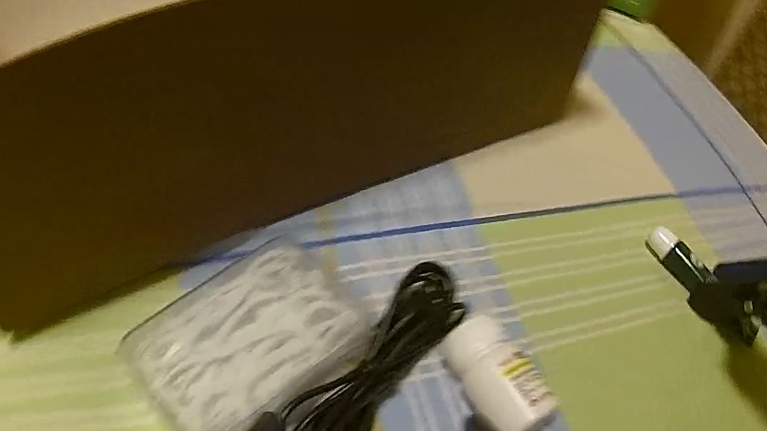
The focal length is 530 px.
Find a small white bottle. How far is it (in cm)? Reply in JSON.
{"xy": [504, 382], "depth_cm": 18.1}
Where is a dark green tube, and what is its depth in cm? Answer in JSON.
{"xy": [675, 252], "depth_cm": 24.5}
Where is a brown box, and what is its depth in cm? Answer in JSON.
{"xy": [240, 126], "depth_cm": 18.4}
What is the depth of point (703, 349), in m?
0.226
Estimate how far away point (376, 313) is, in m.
0.223
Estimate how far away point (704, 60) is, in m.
0.780
